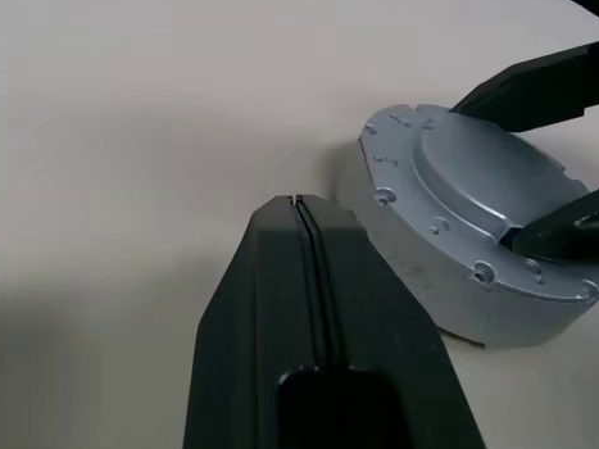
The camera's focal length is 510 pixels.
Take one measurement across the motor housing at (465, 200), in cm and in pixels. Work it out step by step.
Physical size: about 9.2 cm
Edges: (389, 106), (567, 325)
Size in pixels = sqrt((567 - 389)^2 + (325 - 106)^2) = 282 px
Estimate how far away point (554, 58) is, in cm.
18.8
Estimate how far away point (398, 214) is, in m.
0.15
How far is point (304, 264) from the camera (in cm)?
7.1
